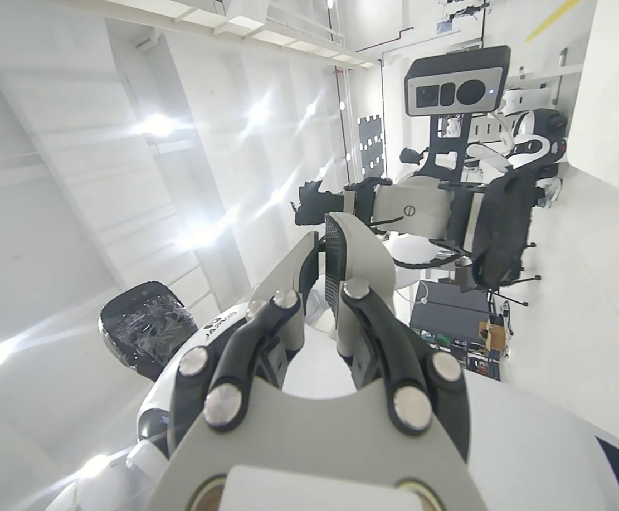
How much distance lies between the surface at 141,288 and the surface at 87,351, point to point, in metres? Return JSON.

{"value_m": 4.41}

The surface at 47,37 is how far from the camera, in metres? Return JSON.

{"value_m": 3.08}

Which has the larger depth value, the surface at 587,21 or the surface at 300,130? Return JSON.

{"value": "surface at 300,130"}

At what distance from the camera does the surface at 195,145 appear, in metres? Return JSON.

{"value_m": 4.65}

